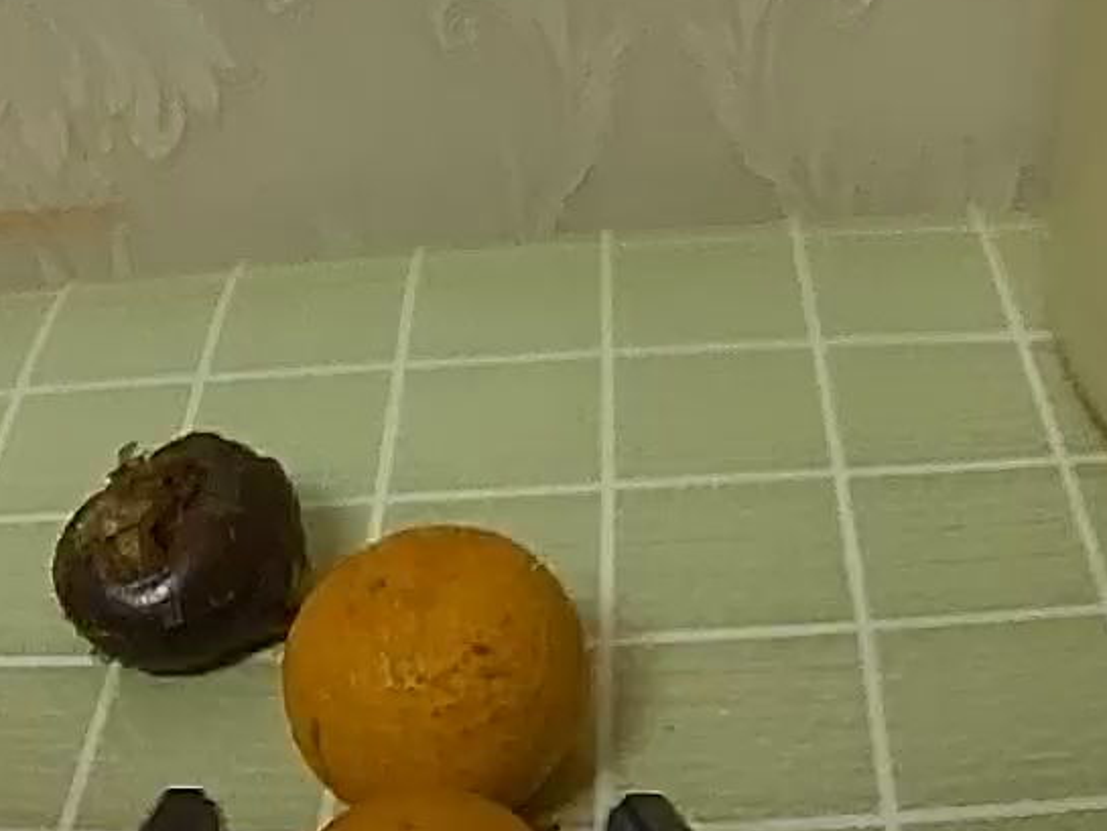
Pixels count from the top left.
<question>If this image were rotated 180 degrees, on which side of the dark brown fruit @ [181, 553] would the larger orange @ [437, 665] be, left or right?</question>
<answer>left</answer>
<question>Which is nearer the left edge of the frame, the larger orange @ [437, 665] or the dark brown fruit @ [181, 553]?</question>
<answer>the dark brown fruit</answer>
